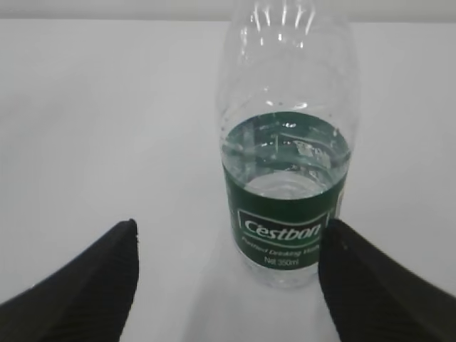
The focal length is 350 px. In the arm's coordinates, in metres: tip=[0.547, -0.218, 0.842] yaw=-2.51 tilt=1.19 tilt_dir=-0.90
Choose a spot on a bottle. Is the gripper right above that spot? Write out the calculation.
Bottle: pixel (287, 94)
Where the gripper would land: (236, 316)
Offset right in the image: about 0.052 m
Offset up in the image: about 0.197 m
Image right, in the arm's axes = (cos(yaw), sin(yaw)) = (cos(-2.51), sin(-2.51)) = (-0.807, -0.590)
Image up, in the arm's axes = (-sin(yaw), cos(yaw)) = (0.590, -0.807)
Move = offset right * image right + offset up * image up = 0.052 * (-0.807, -0.590) + 0.197 * (0.590, -0.807) = (0.074, -0.190) m
Target = tip + move = (0.547, -0.218) + (0.074, -0.190) = (0.621, -0.408) m
Distance to move = sqrt(0.074^2 + (-0.190)^2) = 0.204 m
Lined up (within 0.02 m)? 0.204 >= 0.02, so no
